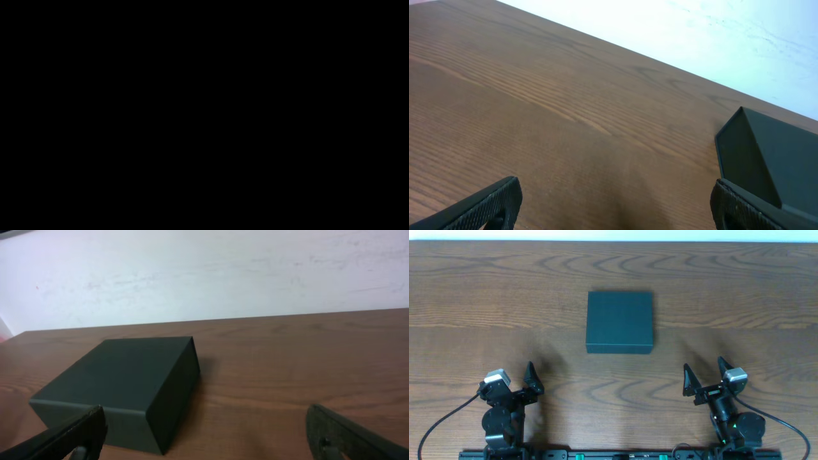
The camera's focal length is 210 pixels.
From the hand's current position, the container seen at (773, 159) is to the right.
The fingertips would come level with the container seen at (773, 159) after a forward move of 0.139 m.
